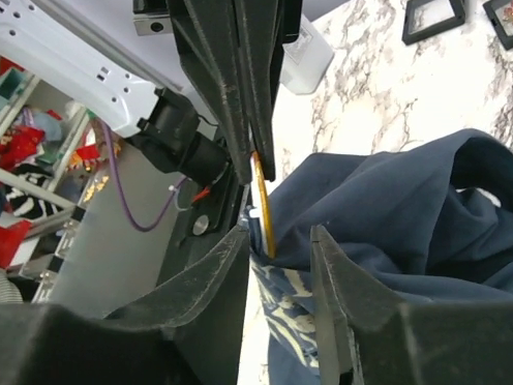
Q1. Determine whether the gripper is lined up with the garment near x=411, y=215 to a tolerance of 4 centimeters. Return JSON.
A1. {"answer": false}

